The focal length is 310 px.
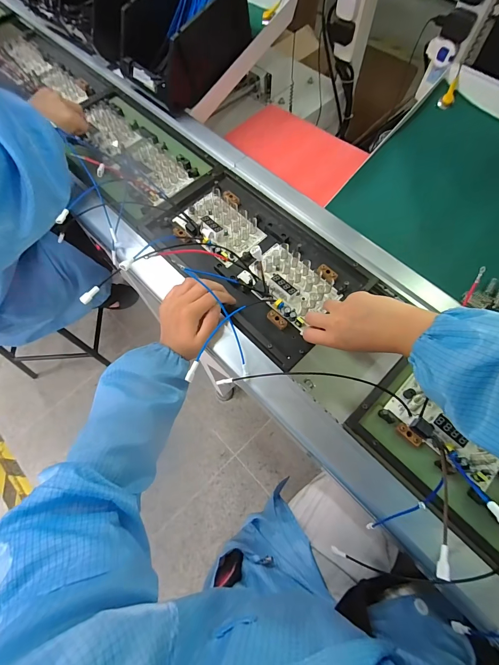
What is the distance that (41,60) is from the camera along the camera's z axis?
0.710 metres

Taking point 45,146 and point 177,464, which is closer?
point 45,146

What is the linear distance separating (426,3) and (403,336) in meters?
2.163

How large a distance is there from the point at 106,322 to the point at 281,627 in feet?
4.105

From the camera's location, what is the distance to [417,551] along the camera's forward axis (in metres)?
0.330

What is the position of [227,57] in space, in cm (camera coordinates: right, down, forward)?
(-4.4, -54.9, 62.0)

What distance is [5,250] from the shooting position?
43.6 cm

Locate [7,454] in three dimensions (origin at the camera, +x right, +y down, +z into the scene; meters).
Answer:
(-0.874, 0.442, 1.122)

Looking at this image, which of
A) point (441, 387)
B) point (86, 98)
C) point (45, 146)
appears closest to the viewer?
point (441, 387)

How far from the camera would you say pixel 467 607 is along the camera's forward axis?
37.2 centimetres

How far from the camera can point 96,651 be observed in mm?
181

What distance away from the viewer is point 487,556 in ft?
1.089

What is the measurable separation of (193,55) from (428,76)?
47.9 centimetres

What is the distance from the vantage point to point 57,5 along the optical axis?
2.166ft

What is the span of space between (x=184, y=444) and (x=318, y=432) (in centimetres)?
86.4

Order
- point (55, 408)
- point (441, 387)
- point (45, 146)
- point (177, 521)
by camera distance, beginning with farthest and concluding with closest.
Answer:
point (55, 408)
point (177, 521)
point (45, 146)
point (441, 387)

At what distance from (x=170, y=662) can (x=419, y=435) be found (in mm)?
323

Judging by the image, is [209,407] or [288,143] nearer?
[288,143]

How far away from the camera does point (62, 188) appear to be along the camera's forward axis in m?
0.490

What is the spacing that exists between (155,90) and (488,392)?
0.706m

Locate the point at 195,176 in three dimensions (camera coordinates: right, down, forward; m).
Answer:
(-0.098, -0.284, 0.564)

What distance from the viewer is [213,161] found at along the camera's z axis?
571 millimetres

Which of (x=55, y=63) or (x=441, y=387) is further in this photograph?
(x=55, y=63)
